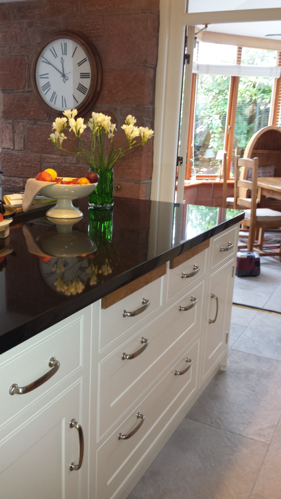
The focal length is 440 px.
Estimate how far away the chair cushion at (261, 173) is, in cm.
590.6
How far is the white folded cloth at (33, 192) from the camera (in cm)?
156.5
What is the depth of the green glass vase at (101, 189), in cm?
199.0
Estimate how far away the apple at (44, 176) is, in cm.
153.7
